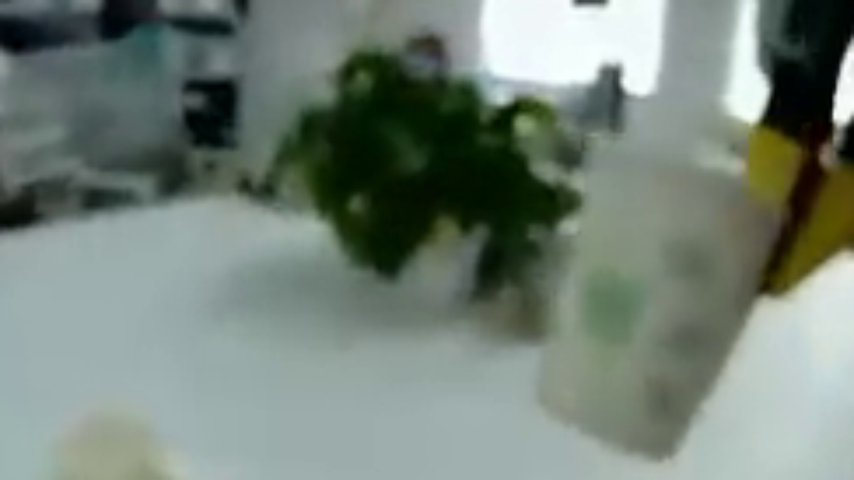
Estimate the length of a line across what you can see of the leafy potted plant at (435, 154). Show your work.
Actual span ≈ 25.5 cm
Edges: (396, 278), (460, 77)
Span in pixels = √((460 - 396)² + (278 - 77)²) = 211 px
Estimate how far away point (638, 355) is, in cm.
19.5
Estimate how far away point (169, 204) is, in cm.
134.4
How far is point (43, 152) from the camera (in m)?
2.625
